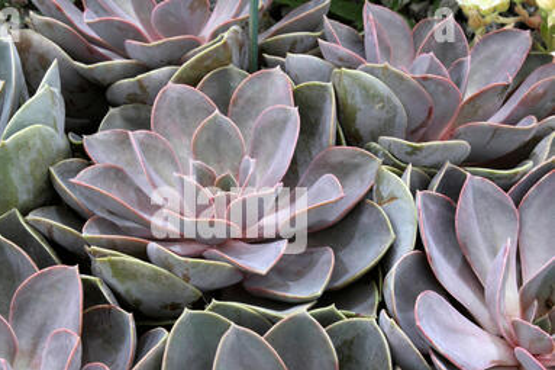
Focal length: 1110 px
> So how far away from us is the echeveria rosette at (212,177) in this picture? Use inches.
20.6
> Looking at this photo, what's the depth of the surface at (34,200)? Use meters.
0.522
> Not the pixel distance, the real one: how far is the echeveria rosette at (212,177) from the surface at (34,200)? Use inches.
3.3
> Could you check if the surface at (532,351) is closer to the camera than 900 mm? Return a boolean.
true
